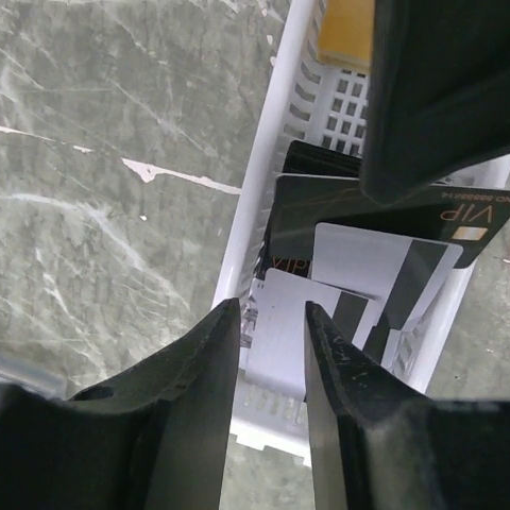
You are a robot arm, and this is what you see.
**Question:** Could you estimate how far the white basket located at column 258, row 170 is from the fingertips of the gripper? (in inches)
**Answer:** 3.1

**Question:** At what distance from the camera does the credit cards located at column 378, row 266 appear? (in inches)
**Answer:** 7.6

**Question:** The credit cards located at column 378, row 266 - right of the hand or not? (yes/no)
**Answer:** yes

